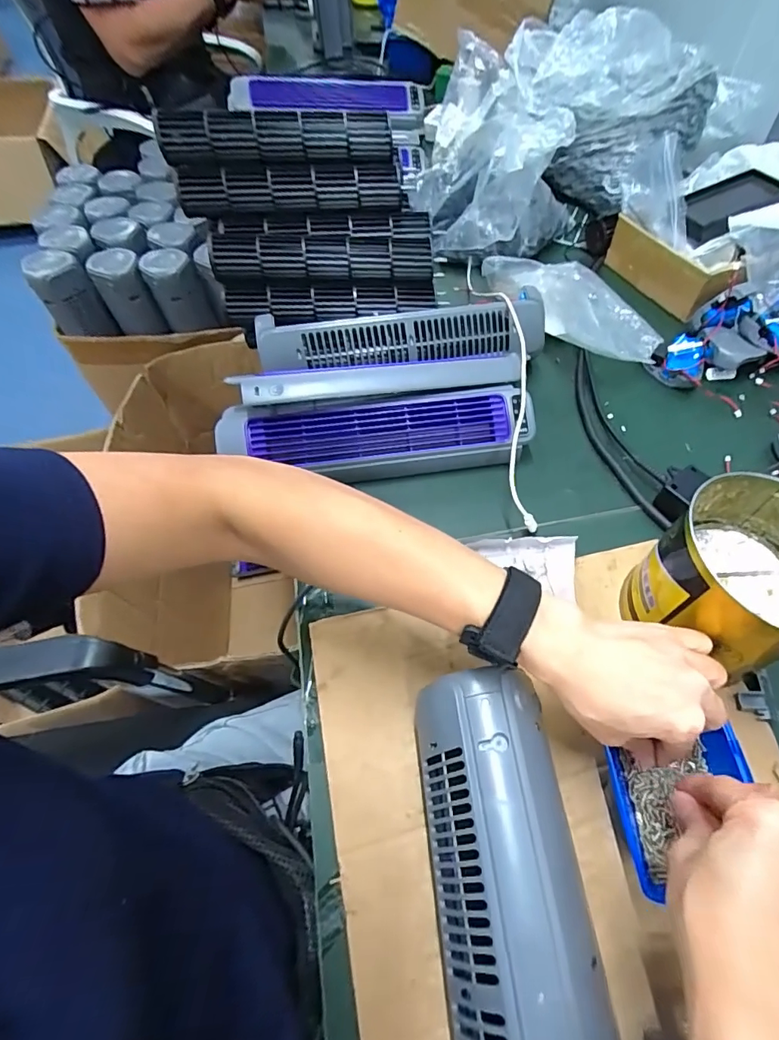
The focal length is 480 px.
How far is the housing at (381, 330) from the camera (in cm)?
51.4
